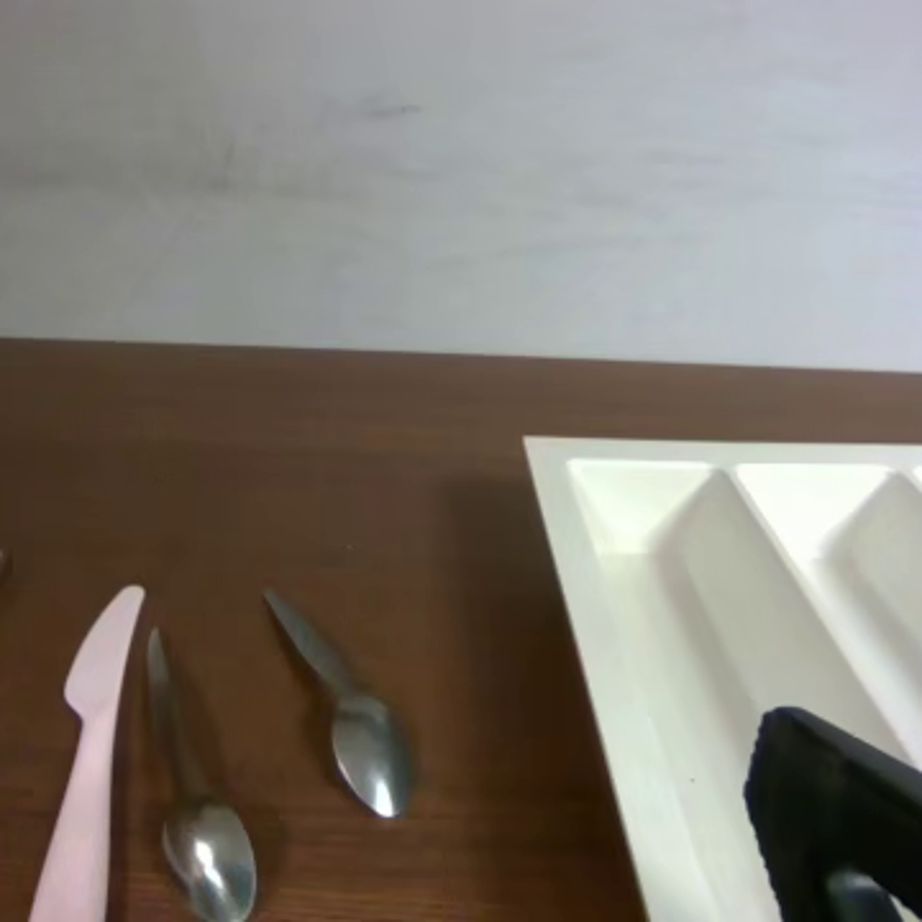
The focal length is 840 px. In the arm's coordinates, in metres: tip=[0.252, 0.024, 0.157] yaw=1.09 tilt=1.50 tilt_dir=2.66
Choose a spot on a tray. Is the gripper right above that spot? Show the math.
Tray: at (920, 590)
Going straight down, the gripper lands: below the image
Error right in the image ≈ 0.246 m
Error up in the image ≈ 0.218 m
Image right, in the arm's axes = (cos(yaw), sin(yaw)) = (cos(1.09), sin(1.09)) = (0.462, 0.887)
Image up, in the arm's axes = (-sin(yaw), cos(yaw)) = (-0.887, 0.462)
Move = error right × image right + error up × image up = 0.246 × (0.462, 0.887) + 0.218 × (-0.887, 0.462) = (-0.080, 0.319) m
New position = tip + move = (0.252, 0.024) + (-0.080, 0.319) = (0.172, 0.343) m
Length of the move = √((-0.080)² + 0.319²) = 0.329 m
Lined up (within 0.02 m)? 0.329 ≥ 0.02, so no
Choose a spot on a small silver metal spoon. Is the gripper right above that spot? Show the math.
Small silver metal spoon: at (370, 738)
Going straight down, the gripper lands: below the image
Error right in the image ≈ 0.004 m
Error up in the image ≈ 0.134 m
Image right, in the arm's axes = (cos(yaw), sin(yaw)) = (cos(1.09), sin(1.09)) = (0.462, 0.887)
Image up, in the arm's axes = (-sin(yaw), cos(yaw)) = (-0.887, 0.462)
Move = error right × image right + error up × image up = 0.004 × (0.462, 0.887) + 0.134 × (-0.887, 0.462) = (-0.117, 0.065) m
New position = tip + move = (0.252, 0.024) + (-0.117, 0.065) = (0.135, 0.089) m
Length of the move = √((-0.117)² + 0.065²) = 0.134 m
Lined up (within 0.02 m)? 0.134 ≥ 0.02, so no
